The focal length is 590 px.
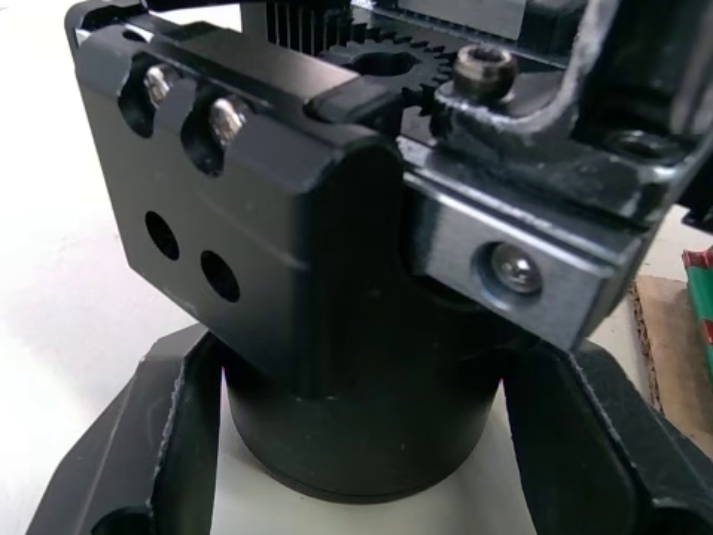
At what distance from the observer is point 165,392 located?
6.5cm

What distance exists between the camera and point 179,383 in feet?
0.216

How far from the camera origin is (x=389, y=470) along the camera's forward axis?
86mm

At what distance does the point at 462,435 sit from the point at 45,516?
58 mm

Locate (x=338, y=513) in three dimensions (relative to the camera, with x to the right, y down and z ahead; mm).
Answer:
(-3, 37, 88)

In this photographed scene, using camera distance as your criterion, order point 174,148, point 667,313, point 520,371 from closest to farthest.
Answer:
point 174,148, point 520,371, point 667,313

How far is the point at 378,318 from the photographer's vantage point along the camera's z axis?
6.3 cm

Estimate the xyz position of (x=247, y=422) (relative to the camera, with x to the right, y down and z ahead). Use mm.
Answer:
(-16, 23, 87)

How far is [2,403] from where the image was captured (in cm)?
9.7

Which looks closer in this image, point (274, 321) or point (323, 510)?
point (274, 321)

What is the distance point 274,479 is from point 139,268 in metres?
0.038

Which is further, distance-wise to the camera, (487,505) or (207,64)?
(487,505)

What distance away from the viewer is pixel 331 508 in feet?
0.288

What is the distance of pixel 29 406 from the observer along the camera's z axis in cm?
9.7

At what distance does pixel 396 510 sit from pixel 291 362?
40 millimetres

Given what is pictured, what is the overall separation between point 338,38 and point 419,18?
0.011 meters

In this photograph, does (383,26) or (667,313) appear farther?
(667,313)

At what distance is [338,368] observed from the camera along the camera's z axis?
0.210 feet

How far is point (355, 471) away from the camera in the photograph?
85 millimetres

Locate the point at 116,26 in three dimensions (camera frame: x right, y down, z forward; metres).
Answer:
(-0.029, -0.029, 0.069)

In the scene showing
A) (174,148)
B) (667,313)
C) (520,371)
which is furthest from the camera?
(667,313)

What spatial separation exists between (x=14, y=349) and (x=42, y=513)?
5.7cm

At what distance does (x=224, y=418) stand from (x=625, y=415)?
0.195 ft
